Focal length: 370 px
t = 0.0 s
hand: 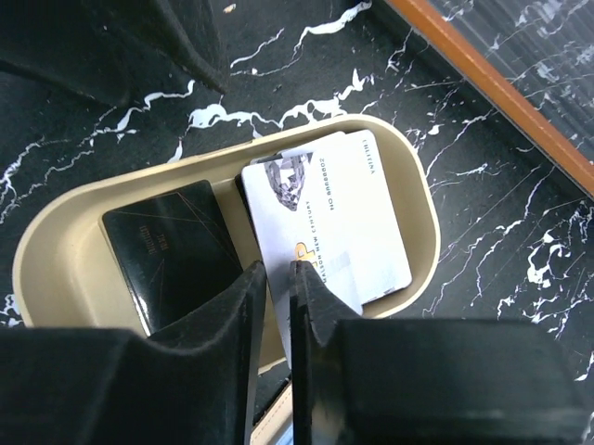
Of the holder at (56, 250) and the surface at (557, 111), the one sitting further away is the surface at (557, 111).
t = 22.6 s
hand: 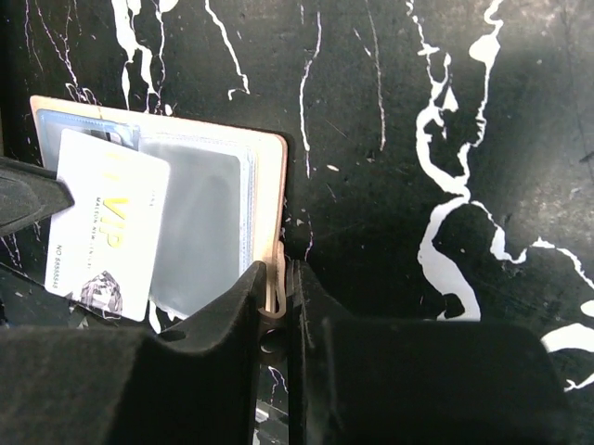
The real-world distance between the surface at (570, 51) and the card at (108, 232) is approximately 7.3 inches.
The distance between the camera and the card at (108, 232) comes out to 6.8 inches.
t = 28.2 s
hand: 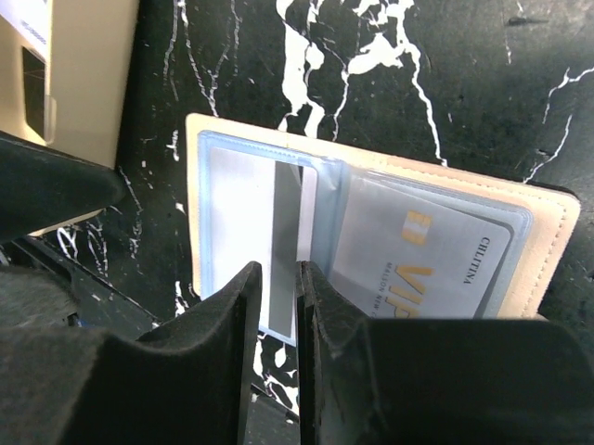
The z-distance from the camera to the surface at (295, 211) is 6.0 inches.
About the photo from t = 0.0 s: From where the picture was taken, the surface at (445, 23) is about 8.5 inches away.
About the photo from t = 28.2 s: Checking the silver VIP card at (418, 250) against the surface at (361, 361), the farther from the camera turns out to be the silver VIP card at (418, 250).
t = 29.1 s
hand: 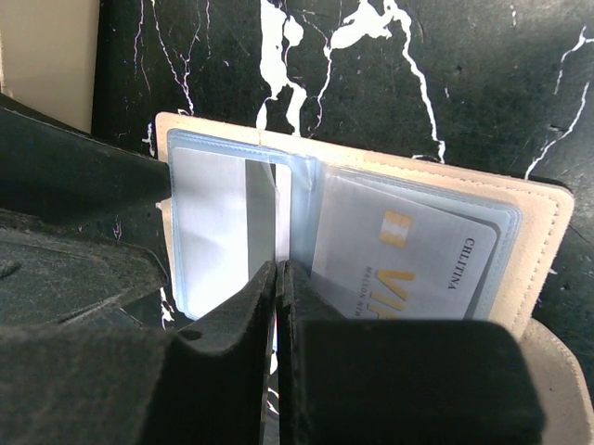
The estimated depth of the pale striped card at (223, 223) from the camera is 6.1 inches.
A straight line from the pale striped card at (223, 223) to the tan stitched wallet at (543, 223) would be 4.5 inches long.
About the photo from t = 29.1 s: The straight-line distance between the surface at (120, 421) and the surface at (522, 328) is 4.5 inches.
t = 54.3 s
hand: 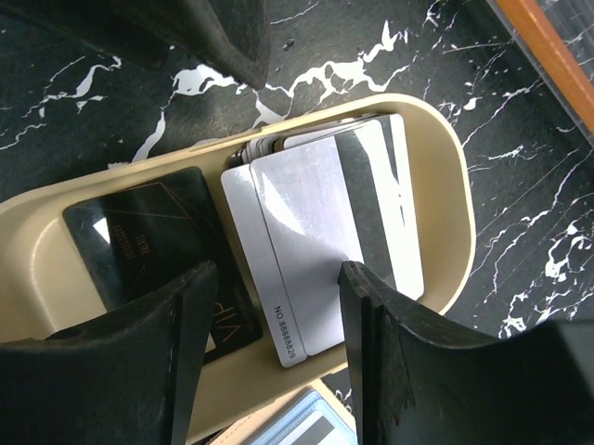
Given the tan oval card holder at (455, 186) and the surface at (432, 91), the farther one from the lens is the surface at (432, 91).
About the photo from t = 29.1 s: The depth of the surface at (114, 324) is 10.7 inches.
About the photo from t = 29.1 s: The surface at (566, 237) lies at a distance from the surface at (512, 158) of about 1.0 inches.
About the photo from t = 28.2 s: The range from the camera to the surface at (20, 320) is 3.8 inches.
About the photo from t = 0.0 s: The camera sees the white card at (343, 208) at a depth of 7.1 inches.
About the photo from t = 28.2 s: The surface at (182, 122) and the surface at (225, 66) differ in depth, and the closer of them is the surface at (225, 66).
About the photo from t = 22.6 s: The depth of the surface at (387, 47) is 4.3 inches.
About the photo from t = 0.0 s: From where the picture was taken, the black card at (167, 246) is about 7.3 inches away.
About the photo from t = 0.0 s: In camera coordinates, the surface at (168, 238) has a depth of 7.3 inches.
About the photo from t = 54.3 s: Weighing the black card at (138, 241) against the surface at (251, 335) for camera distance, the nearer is the black card at (138, 241).
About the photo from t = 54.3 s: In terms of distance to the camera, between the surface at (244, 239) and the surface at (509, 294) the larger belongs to the surface at (509, 294).
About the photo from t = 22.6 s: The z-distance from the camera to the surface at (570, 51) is 3.6 inches.
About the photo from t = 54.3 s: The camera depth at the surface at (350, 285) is 4.7 inches.
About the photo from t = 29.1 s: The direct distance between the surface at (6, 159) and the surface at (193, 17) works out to 3.5 inches.
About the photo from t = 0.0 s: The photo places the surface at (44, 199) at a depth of 7.0 inches.
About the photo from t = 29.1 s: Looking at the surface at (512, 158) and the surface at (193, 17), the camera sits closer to the surface at (512, 158).
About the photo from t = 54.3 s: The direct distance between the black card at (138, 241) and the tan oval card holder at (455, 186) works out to 5.3 inches.
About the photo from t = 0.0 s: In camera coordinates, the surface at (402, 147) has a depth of 7.3 inches.
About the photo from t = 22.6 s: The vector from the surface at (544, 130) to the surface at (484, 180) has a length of 0.8 inches.
